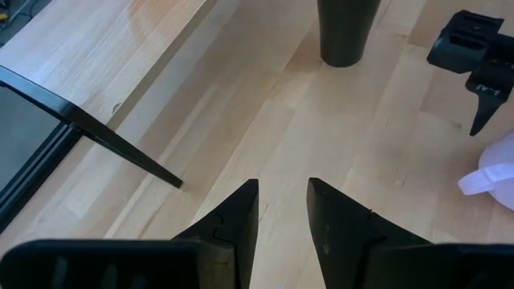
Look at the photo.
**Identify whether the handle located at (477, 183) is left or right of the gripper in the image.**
Right

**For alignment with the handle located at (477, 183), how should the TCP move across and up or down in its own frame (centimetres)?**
18.4 cm to the right / 5.3 cm down

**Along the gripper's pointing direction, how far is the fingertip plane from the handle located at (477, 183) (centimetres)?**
10.8 cm

